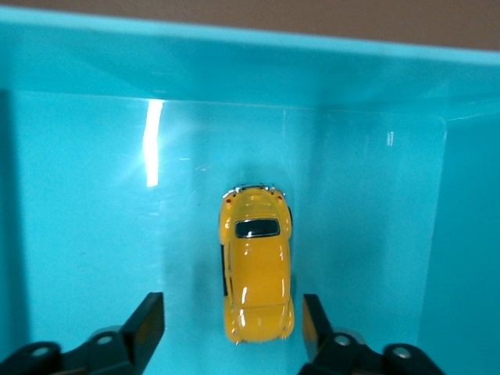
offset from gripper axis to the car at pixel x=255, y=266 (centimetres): right: 1, then up: 2
